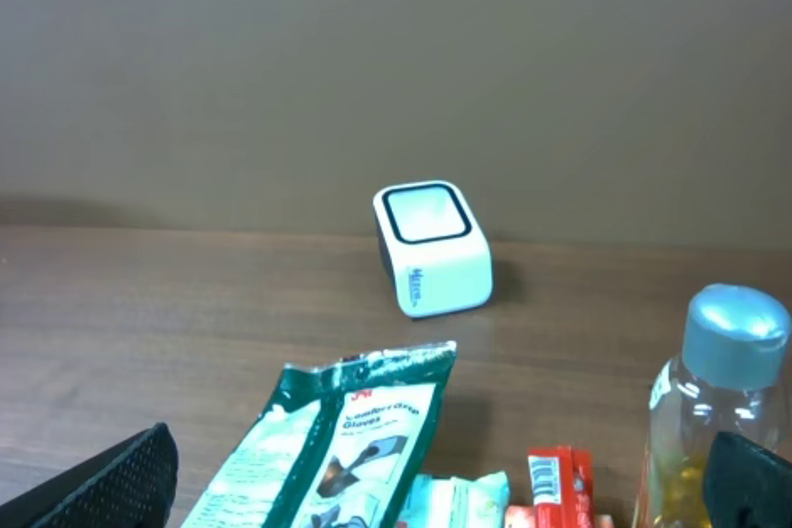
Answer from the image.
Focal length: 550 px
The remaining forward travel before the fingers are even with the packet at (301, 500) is 13.9 centimetres.
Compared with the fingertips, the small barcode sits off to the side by 5.2 centimetres right.
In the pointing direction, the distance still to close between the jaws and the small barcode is 14.4 centimetres.
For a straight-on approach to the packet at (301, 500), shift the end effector 7.5 centimetres left and 16.9 centimetres down.
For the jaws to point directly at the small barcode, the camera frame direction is down.
